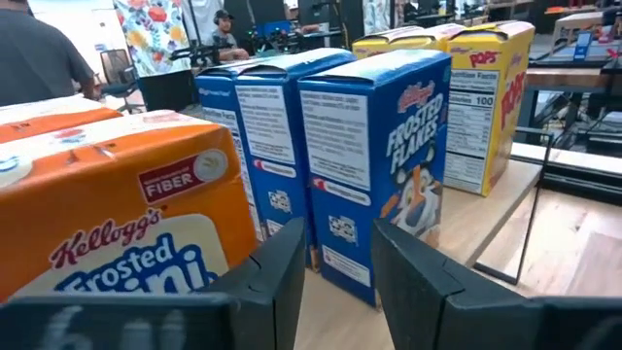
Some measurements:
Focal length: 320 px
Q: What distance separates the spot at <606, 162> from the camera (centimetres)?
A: Close to 56.3 centimetres.
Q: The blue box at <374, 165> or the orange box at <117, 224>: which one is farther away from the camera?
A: It would be the blue box.
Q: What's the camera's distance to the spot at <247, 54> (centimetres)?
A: It's 337.7 centimetres away.
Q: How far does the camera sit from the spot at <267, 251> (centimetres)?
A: I'd estimate 7.8 centimetres.
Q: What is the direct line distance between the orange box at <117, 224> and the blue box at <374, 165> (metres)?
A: Around 0.091 metres.
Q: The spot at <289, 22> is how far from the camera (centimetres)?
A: Looks like 400.9 centimetres.
